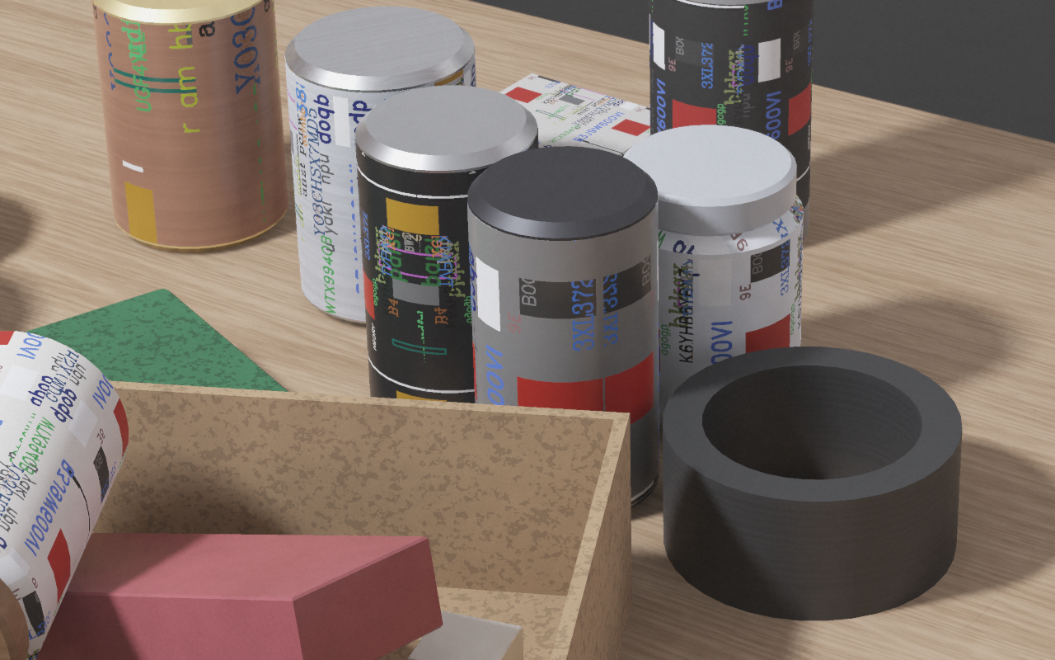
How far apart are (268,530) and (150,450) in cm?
4.9

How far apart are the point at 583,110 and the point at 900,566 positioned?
35.4 cm

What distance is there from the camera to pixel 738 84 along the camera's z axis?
1.245 meters

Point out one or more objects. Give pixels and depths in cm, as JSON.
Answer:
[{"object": "can", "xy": [569, 290], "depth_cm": 106.6}]

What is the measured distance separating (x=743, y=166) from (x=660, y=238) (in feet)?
0.137

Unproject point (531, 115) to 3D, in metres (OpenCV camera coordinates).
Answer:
(0.001, -0.078, 1.136)

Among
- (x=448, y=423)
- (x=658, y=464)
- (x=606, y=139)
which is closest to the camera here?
(x=448, y=423)

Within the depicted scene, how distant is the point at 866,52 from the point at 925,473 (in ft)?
7.251

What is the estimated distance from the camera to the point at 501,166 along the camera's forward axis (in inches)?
43.11

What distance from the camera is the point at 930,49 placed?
3229mm

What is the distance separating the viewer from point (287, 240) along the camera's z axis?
4.305ft

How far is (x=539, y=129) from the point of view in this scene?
1.335 meters

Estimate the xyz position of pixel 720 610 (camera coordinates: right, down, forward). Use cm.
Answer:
(6.6, 9.6, 106.9)

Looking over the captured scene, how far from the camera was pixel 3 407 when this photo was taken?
3.223 feet

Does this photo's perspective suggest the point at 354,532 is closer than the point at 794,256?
Yes

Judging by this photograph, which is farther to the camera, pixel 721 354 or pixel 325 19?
pixel 325 19

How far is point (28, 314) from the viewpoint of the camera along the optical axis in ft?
4.142

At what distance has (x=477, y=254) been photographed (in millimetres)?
1080
